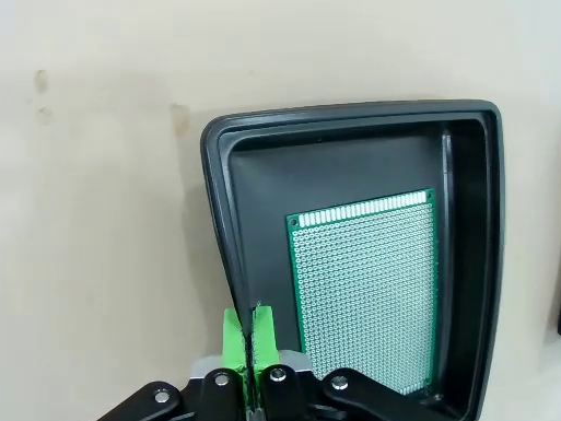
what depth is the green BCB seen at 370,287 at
18.3 centimetres
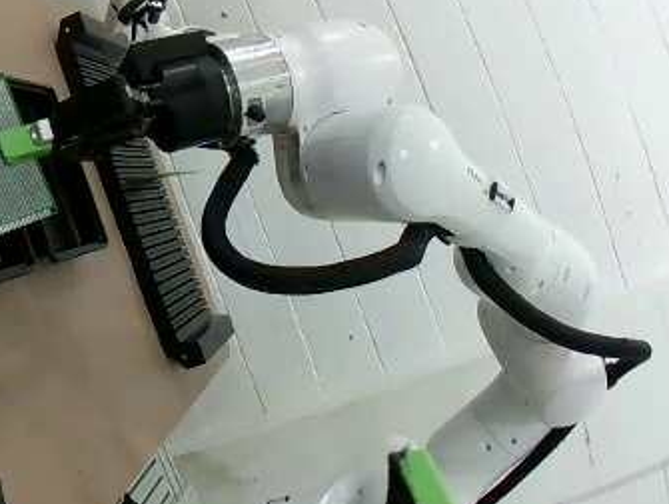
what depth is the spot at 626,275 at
198.0 centimetres
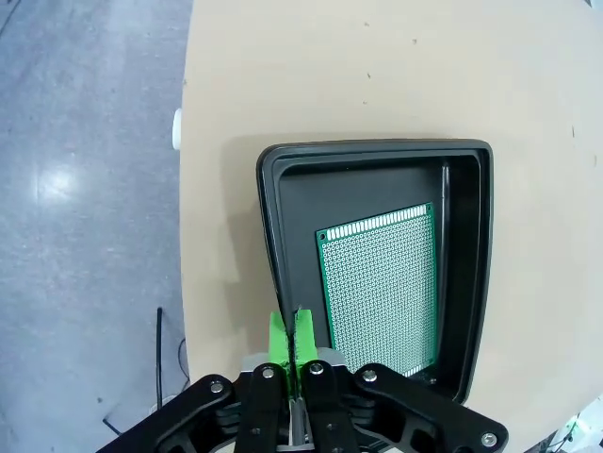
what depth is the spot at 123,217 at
97.0 centimetres
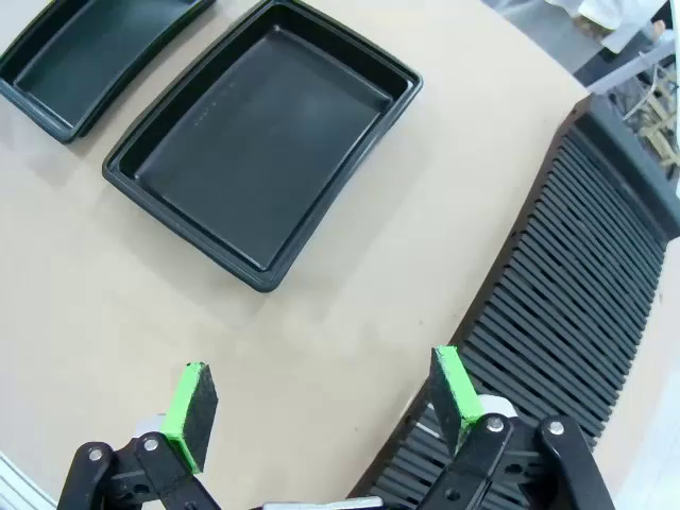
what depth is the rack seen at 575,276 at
27.2 centimetres
